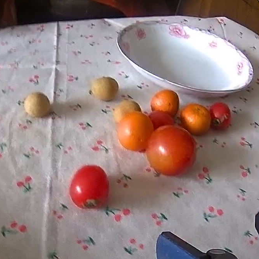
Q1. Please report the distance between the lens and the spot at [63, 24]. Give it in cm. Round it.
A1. I'd say 45 centimeters.

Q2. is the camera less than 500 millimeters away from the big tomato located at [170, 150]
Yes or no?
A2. yes

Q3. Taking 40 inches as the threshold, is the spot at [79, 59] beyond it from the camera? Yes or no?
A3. no

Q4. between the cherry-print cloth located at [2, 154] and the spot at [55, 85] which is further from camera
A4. The spot at [55, 85], it's more distant.

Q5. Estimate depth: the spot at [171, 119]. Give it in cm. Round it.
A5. It's 28 centimeters away.

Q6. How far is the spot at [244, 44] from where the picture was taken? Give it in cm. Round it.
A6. Close to 48 centimeters.

